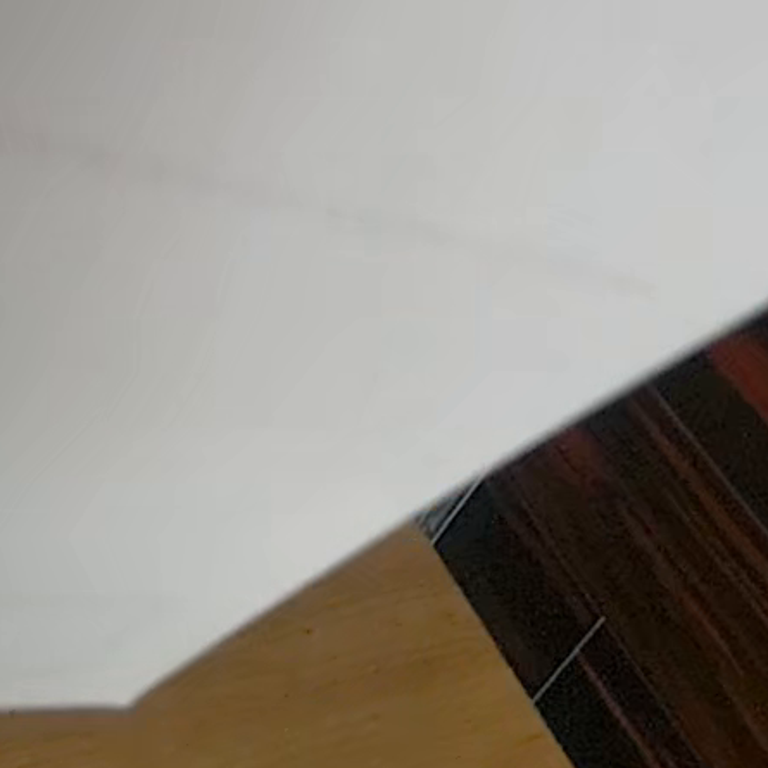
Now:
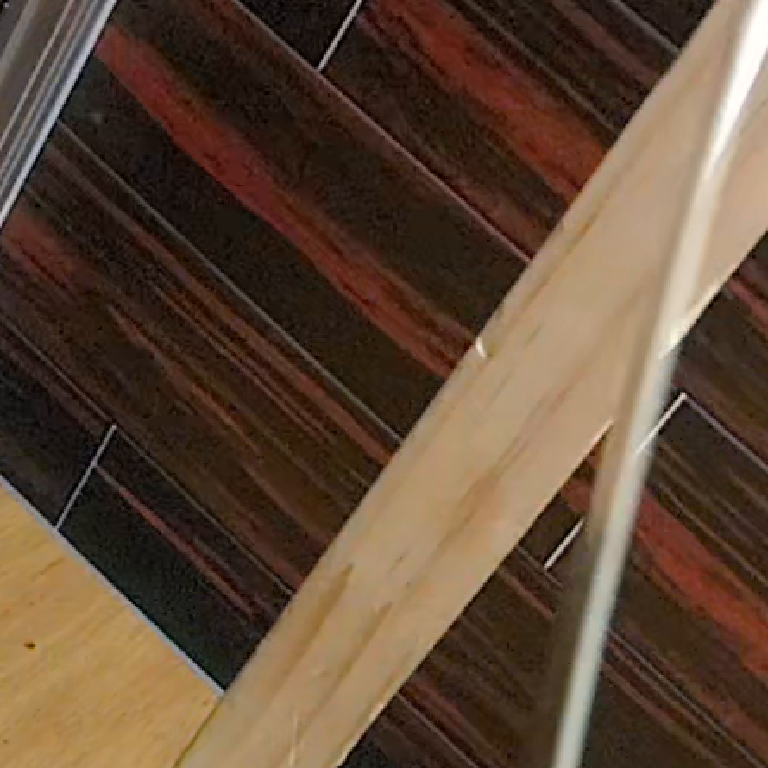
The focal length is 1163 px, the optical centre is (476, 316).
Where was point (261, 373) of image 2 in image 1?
[760, 597]
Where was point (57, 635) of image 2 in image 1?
out of view
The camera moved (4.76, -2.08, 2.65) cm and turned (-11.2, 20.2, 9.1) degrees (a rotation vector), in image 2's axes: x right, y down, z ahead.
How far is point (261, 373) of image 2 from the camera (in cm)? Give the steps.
Same point in image 1: (760, 597)
Lens distortion: small, but non-square pixels can throw off triangulation
Depth ~ 58.2 cm
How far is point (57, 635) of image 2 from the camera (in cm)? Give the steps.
Same point in image 1: out of view, so can't triangulate
Depth ~ 53.8 cm
